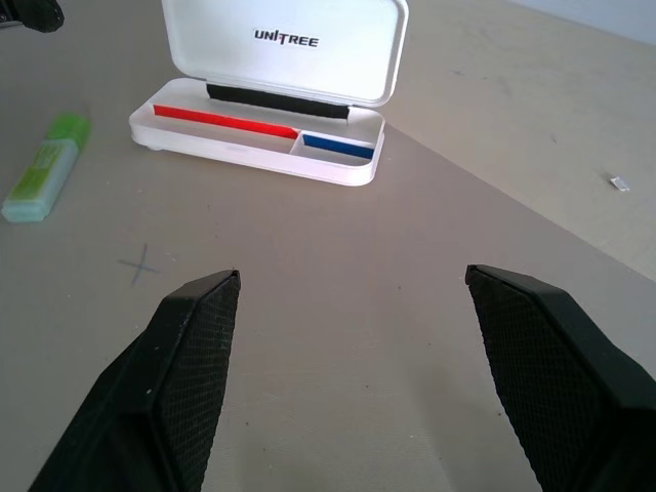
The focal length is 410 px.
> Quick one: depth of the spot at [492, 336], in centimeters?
9.0 centimeters
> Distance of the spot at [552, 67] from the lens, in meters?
0.449 meters
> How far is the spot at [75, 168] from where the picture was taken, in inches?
11.7 inches
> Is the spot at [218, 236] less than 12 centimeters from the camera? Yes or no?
no
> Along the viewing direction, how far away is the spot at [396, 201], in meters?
0.292 meters
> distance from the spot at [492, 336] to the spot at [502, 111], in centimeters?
35.9 centimeters
